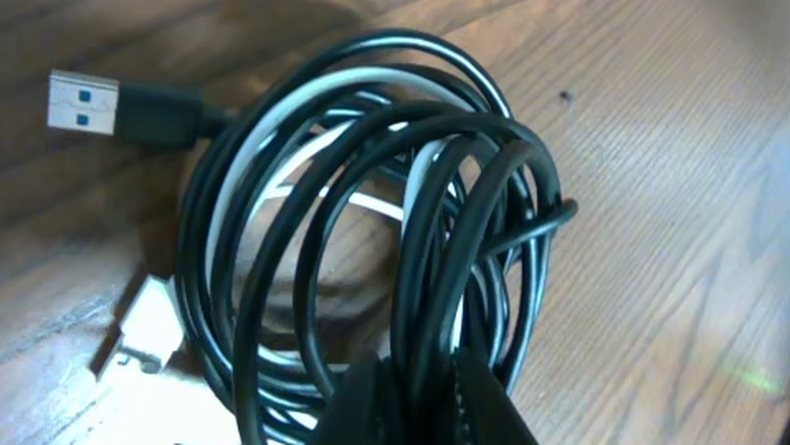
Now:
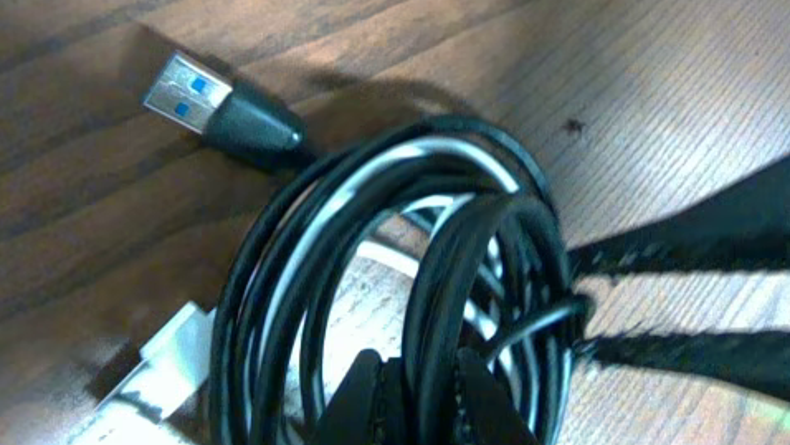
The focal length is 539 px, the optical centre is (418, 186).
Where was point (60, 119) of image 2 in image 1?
[210, 62]
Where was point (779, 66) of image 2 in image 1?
[724, 61]
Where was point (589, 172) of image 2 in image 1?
[575, 135]
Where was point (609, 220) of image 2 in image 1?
[589, 176]
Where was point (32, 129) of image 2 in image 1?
[192, 68]
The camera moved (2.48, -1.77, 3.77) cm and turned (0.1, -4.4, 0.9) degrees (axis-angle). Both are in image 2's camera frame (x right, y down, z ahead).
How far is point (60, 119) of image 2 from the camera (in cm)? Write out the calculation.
Same point in image 1: (210, 62)
Lens distortion: small
Corrected for the turn = (210, 62) rotated by (-0.1, 4.4, -0.9) degrees = (255, 69)
Disparity in x = 255 - 60 = 195 px
Pixels from centre = 255 - 418 = -163 px
Depth = (focal length · move right - pixels from centre · move ahead) / disparity = (539 · 2.48 - (-163) · 3.77) / 195 = (1336.72 - (-614.51)) / 195 = 1951.23 / 195 = 10.0 cm
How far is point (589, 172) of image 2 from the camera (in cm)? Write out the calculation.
Same point in image 1: (575, 135)
Lens distortion: small
Corrected for the turn = (575, 135) rotated by (-0.1, 4.4, -0.9) degrees = (620, 132)
Disparity in y = 132 - 172 = -40 px
Pixels from centre = 132 - 186 = -54 px
Depth = (focal length · move down - pixels from centre · move ahead) / disparity = (539 · (-1.77) - (-54) · 3.77) / (-40) = (-954.03 - (-203.58)) / (-40) = -750.45 / (-40) = 18.8 cm
